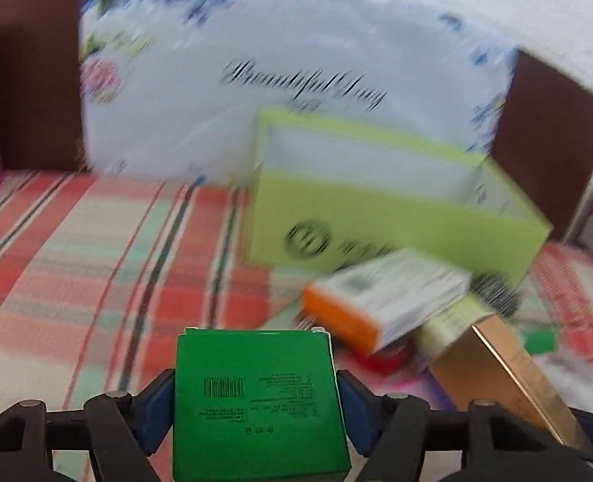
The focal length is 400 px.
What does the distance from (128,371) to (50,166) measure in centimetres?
33.2

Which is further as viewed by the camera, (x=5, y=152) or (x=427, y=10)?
(x=5, y=152)

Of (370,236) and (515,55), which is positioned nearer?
(370,236)

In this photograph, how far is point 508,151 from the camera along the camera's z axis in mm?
461

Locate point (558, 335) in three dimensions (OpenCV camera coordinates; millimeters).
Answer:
(282, 91, 348)

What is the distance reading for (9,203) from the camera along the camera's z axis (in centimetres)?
34.9

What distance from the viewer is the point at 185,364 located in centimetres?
12.1

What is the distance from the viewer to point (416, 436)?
7.5cm

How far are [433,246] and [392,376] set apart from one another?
12.4 centimetres

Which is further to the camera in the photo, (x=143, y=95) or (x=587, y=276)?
(x=587, y=276)

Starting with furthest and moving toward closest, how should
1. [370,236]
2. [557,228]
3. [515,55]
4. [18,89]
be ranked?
[557,228] → [515,55] → [18,89] → [370,236]

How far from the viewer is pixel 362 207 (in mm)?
308

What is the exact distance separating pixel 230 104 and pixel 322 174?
5.13 inches

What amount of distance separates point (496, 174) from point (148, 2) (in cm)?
42.2

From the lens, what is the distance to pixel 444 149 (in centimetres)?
44.7

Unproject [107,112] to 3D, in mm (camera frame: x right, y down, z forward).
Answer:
(-206, -149, 394)

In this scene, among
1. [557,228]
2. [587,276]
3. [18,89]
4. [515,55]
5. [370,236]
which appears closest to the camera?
[370,236]

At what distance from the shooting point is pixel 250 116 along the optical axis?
0.42 m

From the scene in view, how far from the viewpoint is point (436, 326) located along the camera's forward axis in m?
0.25

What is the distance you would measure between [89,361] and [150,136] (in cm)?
28.0

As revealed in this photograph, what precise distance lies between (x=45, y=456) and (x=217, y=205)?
1.175 ft

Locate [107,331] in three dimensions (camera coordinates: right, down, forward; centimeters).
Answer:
(-13.1, 6.1, 24.8)

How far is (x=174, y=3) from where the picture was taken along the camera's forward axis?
0.34 metres
